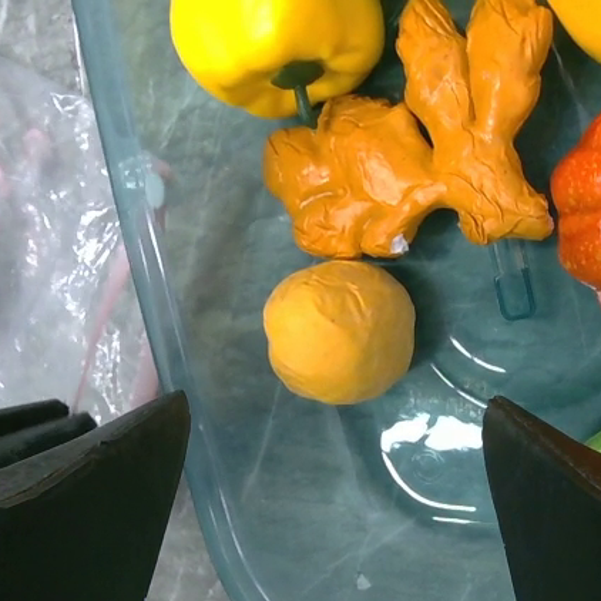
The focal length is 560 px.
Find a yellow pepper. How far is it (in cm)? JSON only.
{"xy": [269, 57], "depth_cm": 19.2}
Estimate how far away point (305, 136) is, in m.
0.235
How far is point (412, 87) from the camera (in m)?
0.202
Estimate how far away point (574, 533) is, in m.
0.086
